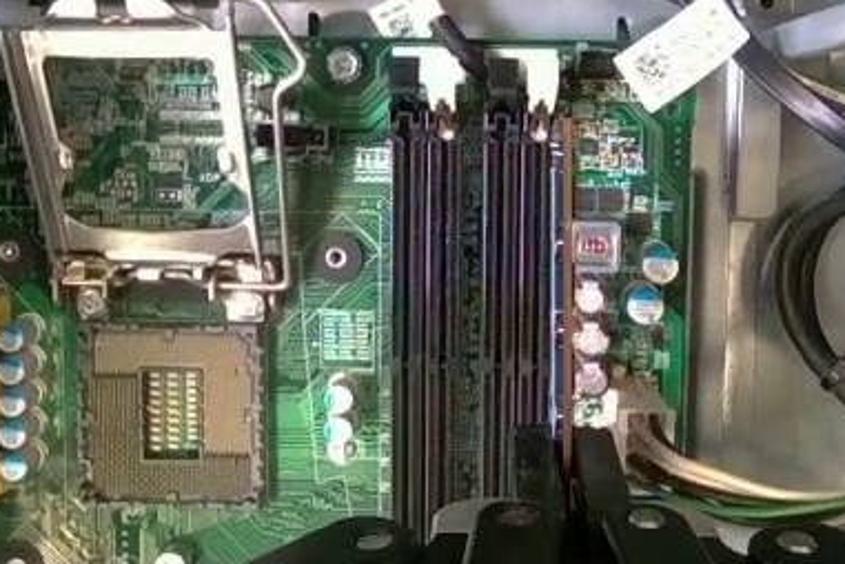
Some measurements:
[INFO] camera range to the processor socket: 20.2 cm
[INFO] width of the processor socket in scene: 4.0 cm
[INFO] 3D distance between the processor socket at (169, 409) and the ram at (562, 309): 9.4 cm
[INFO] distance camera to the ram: 19.3 cm
